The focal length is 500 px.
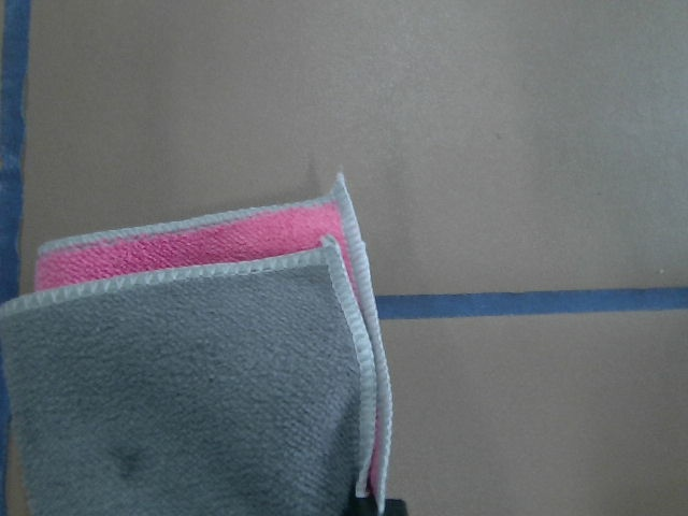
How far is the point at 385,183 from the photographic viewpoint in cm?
21.5

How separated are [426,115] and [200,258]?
11.5 centimetres

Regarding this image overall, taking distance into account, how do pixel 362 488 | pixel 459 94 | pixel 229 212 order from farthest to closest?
1. pixel 459 94
2. pixel 229 212
3. pixel 362 488

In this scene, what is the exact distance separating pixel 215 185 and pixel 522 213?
13.3cm

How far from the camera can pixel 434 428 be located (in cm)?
20.4

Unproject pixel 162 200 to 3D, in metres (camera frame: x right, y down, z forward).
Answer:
(-0.074, -0.025, 0.203)

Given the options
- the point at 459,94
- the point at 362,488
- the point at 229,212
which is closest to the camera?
the point at 362,488

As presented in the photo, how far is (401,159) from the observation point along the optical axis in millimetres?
218

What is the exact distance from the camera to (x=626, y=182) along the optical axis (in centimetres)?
23.0

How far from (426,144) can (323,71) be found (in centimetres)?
5.5

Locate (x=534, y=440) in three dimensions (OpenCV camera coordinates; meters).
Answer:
(0.079, 0.075, 0.208)

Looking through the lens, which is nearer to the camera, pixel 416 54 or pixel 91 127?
pixel 91 127

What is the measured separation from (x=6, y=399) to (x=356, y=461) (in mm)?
131

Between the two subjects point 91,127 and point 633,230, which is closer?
point 91,127

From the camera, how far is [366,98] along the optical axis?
0.720 feet

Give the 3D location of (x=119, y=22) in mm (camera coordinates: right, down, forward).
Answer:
(-95, -101, 211)

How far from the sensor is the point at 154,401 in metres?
0.169

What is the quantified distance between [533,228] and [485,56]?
0.270 feet

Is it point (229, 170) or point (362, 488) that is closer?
point (362, 488)

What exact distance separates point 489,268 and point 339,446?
10.0 cm

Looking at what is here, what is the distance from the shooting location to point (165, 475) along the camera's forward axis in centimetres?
16.5

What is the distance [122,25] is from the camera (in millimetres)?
211

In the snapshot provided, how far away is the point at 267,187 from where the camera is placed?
209 mm
